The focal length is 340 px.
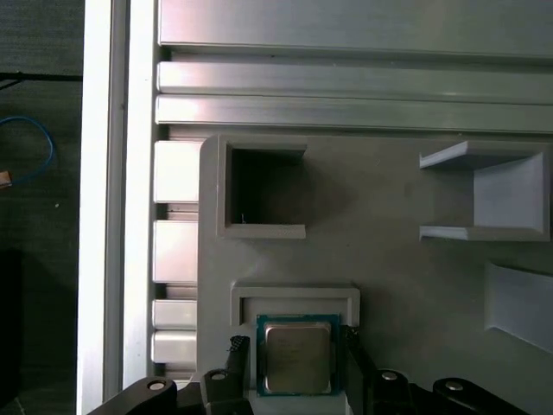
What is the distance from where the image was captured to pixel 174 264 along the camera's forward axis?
17.0cm

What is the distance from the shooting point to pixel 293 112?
0.173 metres

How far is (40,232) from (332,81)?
3.660 ft

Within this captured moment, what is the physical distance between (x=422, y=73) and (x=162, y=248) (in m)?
0.160

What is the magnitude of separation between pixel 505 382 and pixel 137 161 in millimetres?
215

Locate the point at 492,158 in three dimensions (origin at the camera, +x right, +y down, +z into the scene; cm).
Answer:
(8.9, -2.2, 13.9)

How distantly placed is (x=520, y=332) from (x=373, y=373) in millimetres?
83

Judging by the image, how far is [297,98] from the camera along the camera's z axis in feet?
0.567

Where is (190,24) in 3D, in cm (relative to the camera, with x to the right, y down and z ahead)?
(-4.4, -9.5, 17.1)

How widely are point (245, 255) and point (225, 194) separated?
1.89 inches

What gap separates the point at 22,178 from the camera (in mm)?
1011

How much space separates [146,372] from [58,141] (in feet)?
3.523

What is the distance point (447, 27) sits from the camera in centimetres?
17.5

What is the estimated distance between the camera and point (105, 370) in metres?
0.170

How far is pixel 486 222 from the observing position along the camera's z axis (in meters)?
0.160

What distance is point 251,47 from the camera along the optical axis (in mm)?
173

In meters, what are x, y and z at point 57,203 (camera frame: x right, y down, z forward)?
(-0.655, -0.024, 1.011)

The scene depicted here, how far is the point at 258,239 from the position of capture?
165 millimetres
